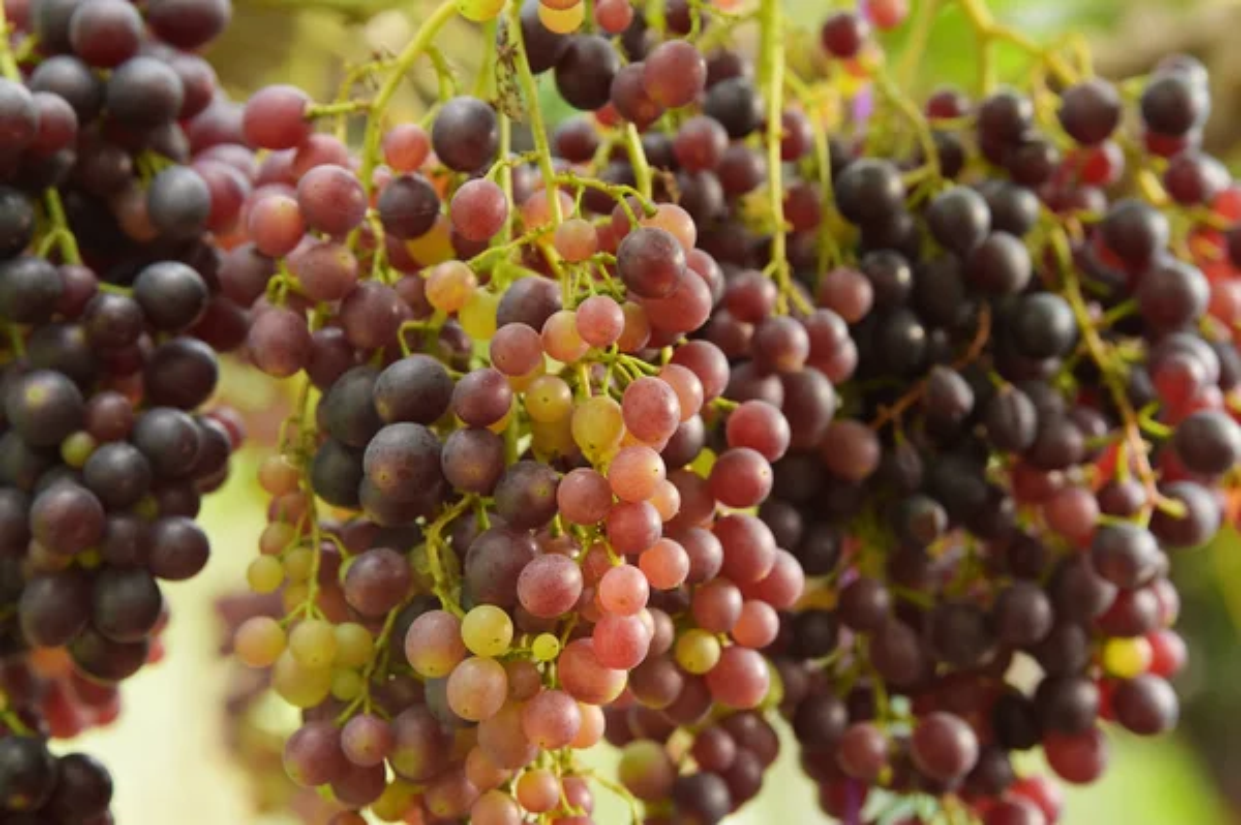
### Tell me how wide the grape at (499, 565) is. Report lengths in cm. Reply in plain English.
Approximately 1.6 cm.

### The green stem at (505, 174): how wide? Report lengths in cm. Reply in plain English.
About 0.3 cm.

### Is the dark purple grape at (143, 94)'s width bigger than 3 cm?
nope

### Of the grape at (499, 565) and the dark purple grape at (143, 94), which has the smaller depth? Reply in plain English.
It looks like the grape is nearer.

